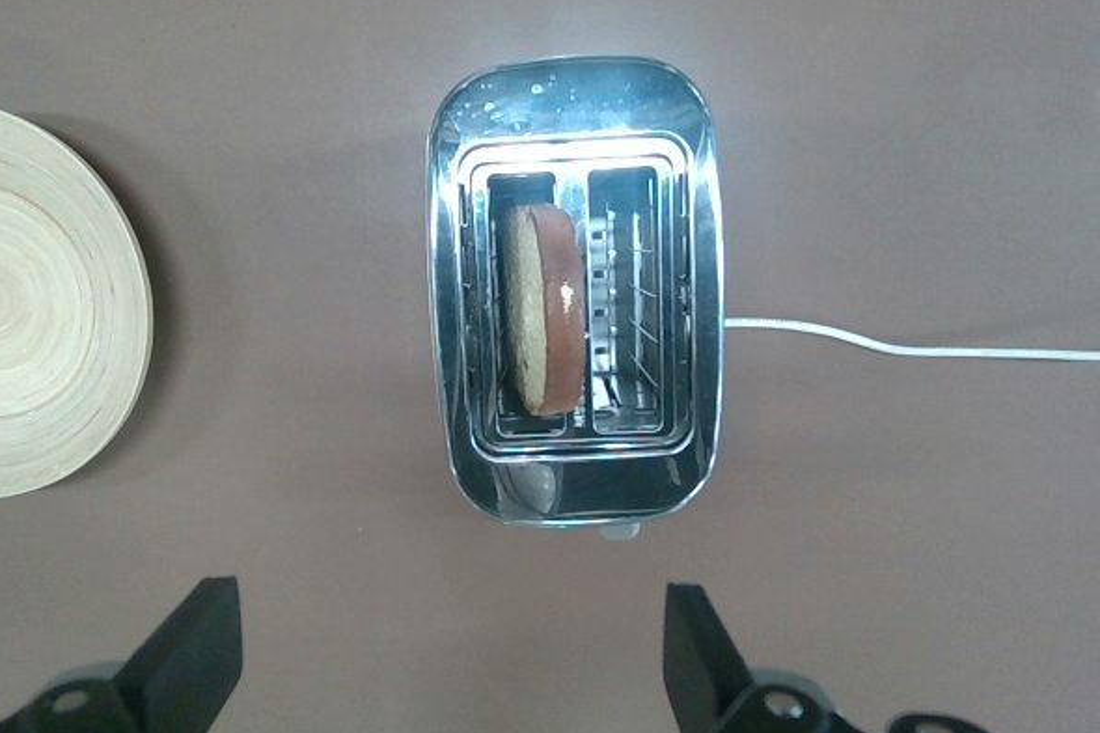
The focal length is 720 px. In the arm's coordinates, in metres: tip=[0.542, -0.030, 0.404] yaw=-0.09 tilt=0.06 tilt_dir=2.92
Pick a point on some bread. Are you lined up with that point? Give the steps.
Bread: pixel (537, 241)
Spot straight below the gripper: (508, 397)
Gap right in the image ≈ 0.018 m
Gap up in the image ≈ 0.084 m
Image right, in the arm's axes = (cos(yaw), sin(yaw)) = (cos(-0.09), sin(-0.09)) = (0.996, -0.090)
Image up, in the arm's axes = (-sin(yaw), cos(yaw)) = (0.090, 0.996)
Move = gap right × image right + gap up × image up = 0.018 × (0.996, -0.090) + 0.084 × (0.090, 0.996) = (0.025, 0.082) m
New position = tip + move = (0.542, -0.030) + (0.025, 0.082) = (0.567, 0.052) m
Length of the move = √(0.025² + 0.082²) = 0.086 m
Lined up (within 0.02 m)? 0.086 ≥ 0.02, so no
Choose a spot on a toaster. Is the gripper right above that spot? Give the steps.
Toaster: pixel (605, 138)
Spot straight below the gripper: (508, 397)
Gap right in the image ≈ 0.053 m
Gap up in the image ≈ 0.136 m
Image right, in the arm's axes = (cos(yaw), sin(yaw)) = (cos(-0.09), sin(-0.09)) = (0.996, -0.090)
Image up, in the arm's axes = (-sin(yaw), cos(yaw)) = (0.090, 0.996)
Move = gap right × image right + gap up × image up = 0.053 × (0.996, -0.090) + 0.136 × (0.090, 0.996) = (0.065, 0.131) m
New position = tip + move = (0.542, -0.030) + (0.065, 0.131) = (0.607, 0.101) m
Length of the move = √(0.065² + 0.131²) = 0.146 m
Lined up (within 0.02 m)? 0.146 ≥ 0.02, so no
